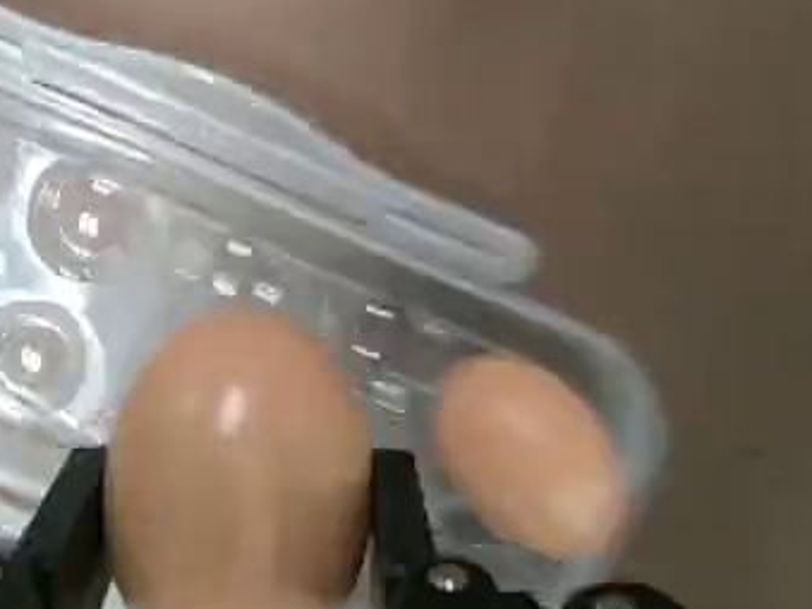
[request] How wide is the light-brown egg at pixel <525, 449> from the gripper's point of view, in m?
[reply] 0.042 m, roughly.
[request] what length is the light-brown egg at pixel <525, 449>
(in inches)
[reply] Around 2.4 in long.
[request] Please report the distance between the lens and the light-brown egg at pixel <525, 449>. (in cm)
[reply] 25.2 cm, roughly.
